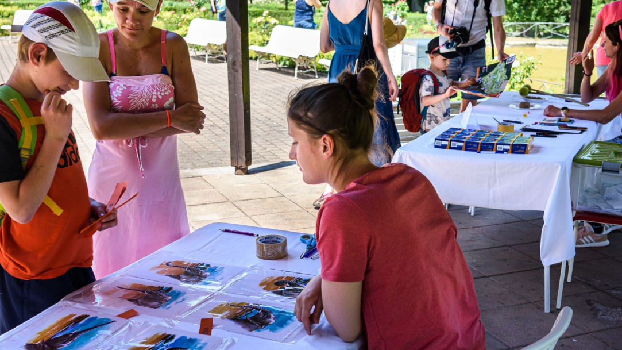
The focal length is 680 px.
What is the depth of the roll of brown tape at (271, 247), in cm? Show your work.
Opposite edges: (255, 246), (287, 246)
Actual size: about 10.3 cm
Size in the image = 287 - 255 = 32 px
Depth = focal length * actual size / size in the image = 680 * 10.3 / 32 = 218.9 cm
